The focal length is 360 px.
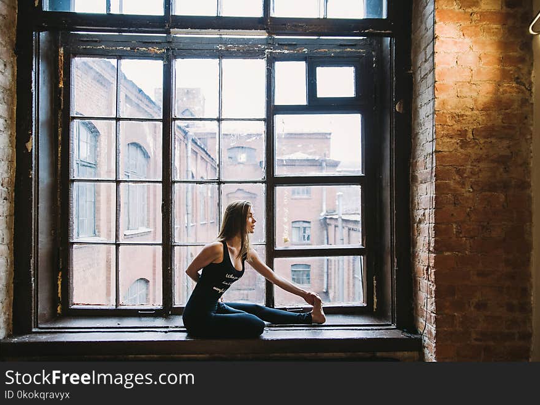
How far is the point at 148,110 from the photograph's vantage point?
8.56 ft

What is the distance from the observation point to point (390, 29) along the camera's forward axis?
7.97ft

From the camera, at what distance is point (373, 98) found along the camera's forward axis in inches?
103

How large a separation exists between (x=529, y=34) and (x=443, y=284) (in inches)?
60.1

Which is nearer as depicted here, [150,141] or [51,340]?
[51,340]

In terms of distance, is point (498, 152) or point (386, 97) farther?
point (386, 97)

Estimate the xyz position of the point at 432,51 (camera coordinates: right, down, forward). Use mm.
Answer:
(947, -877, 2120)

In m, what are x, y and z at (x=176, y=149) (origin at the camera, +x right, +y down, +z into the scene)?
(-0.67, -0.38, 2.62)

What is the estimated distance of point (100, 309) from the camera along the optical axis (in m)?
2.58

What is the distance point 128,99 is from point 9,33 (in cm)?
79

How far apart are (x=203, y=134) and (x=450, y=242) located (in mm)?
1765

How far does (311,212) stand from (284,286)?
1.92 ft

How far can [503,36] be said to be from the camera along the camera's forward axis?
211 centimetres

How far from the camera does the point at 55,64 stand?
8.42ft

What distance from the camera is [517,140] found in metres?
2.10

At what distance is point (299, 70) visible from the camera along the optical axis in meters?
2.65

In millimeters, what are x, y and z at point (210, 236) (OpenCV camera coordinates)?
(-430, 242, 2621)

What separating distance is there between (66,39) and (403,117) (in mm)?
2410

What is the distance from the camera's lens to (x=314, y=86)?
8.62ft

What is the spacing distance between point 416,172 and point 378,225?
0.49m

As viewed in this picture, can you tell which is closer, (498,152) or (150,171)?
(498,152)
